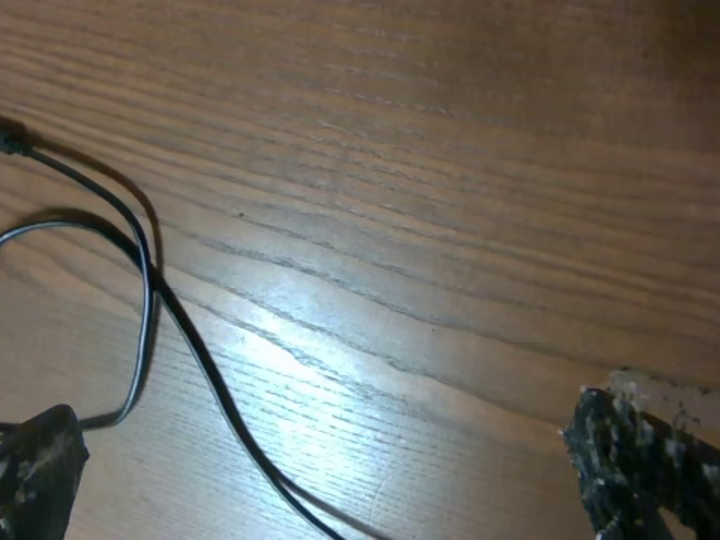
[INFO] direct distance point <302, 57>–point <122, 494> (cm): 26.5
[INFO] distance camera to point <302, 57> (cm): 19.1
[INFO] point-to-point distance point <89, 369>–point <77, 348> (cm): 1.3
[INFO] sensor-to-point <53, 68> distance (cm): 20.8
[INFO] point <144, 518> z distance from camera (cm): 28.1
[INFO] true distance point <144, 518> to point <231, 356> (cm): 13.3
